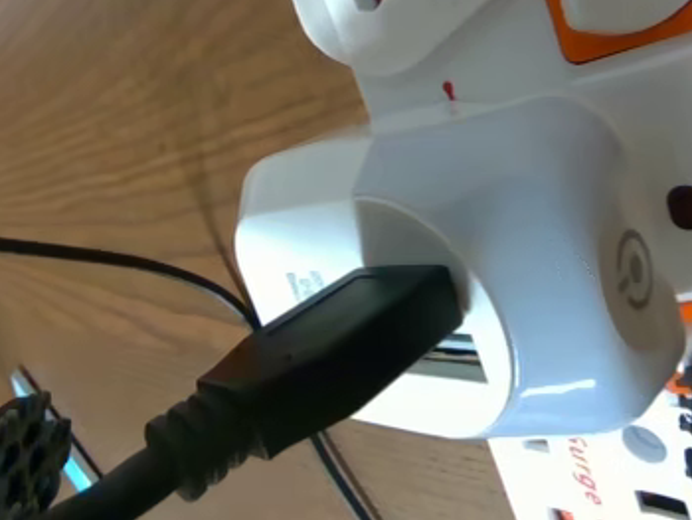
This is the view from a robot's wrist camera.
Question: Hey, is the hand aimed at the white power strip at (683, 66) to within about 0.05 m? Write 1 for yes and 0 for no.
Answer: 0

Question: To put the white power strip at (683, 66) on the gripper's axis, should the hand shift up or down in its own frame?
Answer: up

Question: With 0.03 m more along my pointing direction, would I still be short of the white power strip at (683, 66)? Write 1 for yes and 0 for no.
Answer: 0

